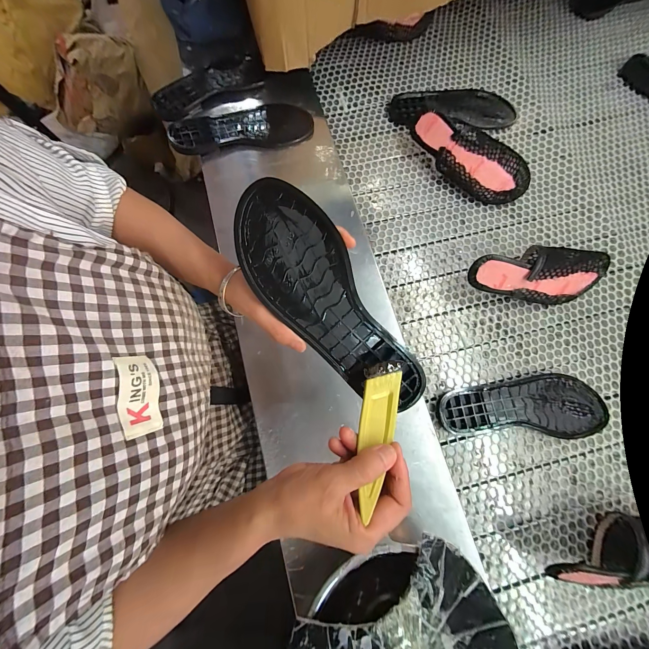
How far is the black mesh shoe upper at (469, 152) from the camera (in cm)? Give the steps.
Endpoints: (410, 125), (524, 192)
True size ≈ 24.4 cm
Size in pixels = √((524 − 410)² + (192 − 125)²) = 132 px
Focal length ≈ 280 px
Depth = focal length × true size / size in pixels = 280 × 24.4 / 132 = 51.8 cm
